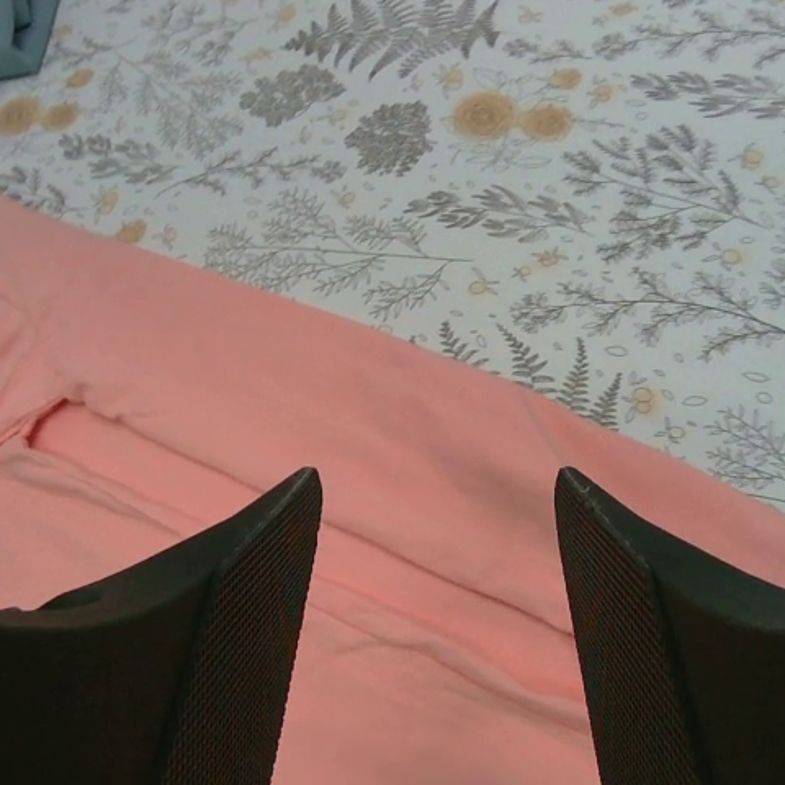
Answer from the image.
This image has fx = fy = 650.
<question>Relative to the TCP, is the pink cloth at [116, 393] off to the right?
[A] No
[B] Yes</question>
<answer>A</answer>
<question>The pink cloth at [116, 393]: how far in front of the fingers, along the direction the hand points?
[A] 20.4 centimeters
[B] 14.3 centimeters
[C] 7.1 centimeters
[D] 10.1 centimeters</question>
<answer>B</answer>
